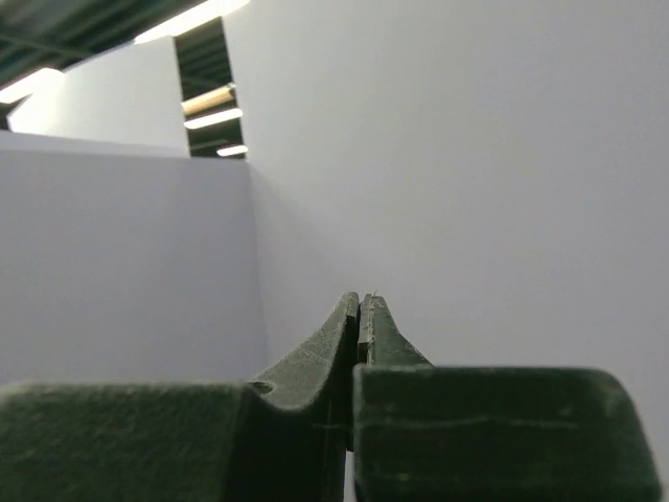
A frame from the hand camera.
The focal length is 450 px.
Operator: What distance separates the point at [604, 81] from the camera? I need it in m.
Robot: approx. 0.50 m
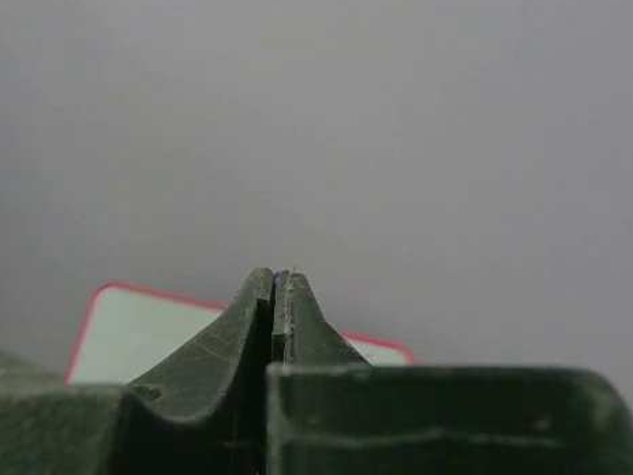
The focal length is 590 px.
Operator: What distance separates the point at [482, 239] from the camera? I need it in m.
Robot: approx. 0.66 m
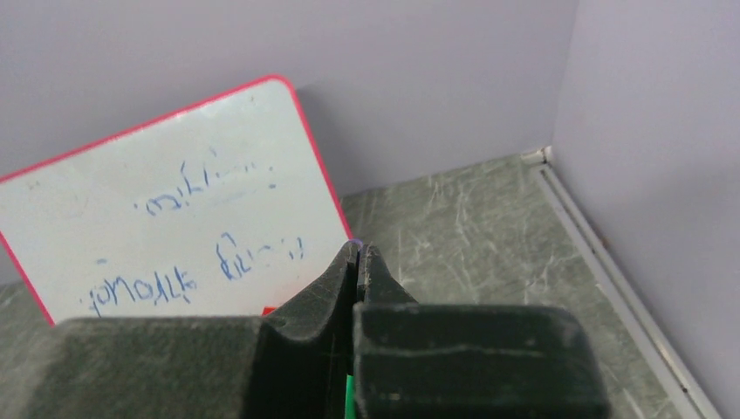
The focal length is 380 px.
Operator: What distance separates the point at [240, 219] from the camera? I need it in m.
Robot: approx. 0.49 m
